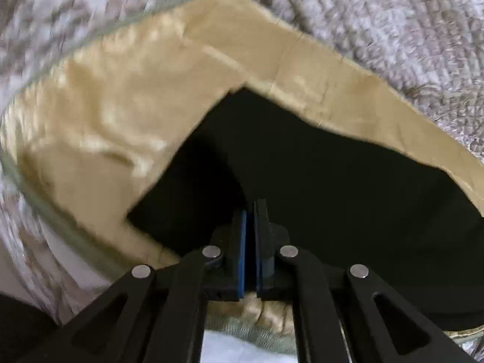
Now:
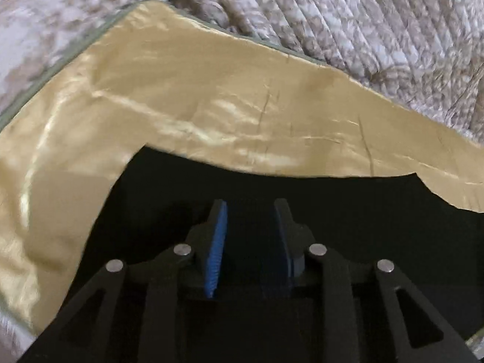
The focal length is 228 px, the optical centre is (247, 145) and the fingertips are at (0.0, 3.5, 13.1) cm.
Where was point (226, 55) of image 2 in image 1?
[294, 44]
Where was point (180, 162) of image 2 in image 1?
[270, 108]
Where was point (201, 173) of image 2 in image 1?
[285, 119]
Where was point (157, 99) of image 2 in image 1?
[242, 59]
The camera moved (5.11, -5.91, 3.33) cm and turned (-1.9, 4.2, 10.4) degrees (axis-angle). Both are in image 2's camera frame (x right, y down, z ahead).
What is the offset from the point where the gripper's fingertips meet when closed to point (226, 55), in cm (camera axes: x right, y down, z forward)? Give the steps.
Same point in image 1: (294, 44)
Lens distortion: too large to triangulate
Depth ≈ 31.9 cm
Right of the camera ≈ -3.2 cm
Down from the camera ≈ -13.4 cm
Offset = (right, down, depth) - fingertips = (-3.2, -13.4, 31.9) - (0.0, 3.5, 13.1) = (-3.2, -16.9, 18.8) cm
Would the fingertips close on that exact spot? no
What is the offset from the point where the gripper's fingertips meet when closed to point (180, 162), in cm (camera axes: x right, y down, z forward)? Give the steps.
Same point in image 1: (270, 108)
Lens distortion: small
Corrected for the turn = (270, 108) rotated by (1.9, -4.2, -10.4) degrees = (246, 98)
Disparity in x = 246 - 180 = 66 px
Pixels from centre = 246 - 247 = -1 px
Depth = (focal length · move right - pixels from centre · move ahead) / disparity = (228 · 5.11 - (-1) · 3.33) / 66 = (1165.08 - (-3.33)) / 66 = 1168.41 / 66 = 17.7 cm
Right of the camera ≈ -5.4 cm
Down from the camera ≈ 1.4 cm
Offset = (right, down, depth) - fingertips = (-5.4, 1.4, 17.7) - (0.0, 3.5, 13.1) = (-5.4, -2.1, 4.6) cm
Would the fingertips close on that exact spot? no
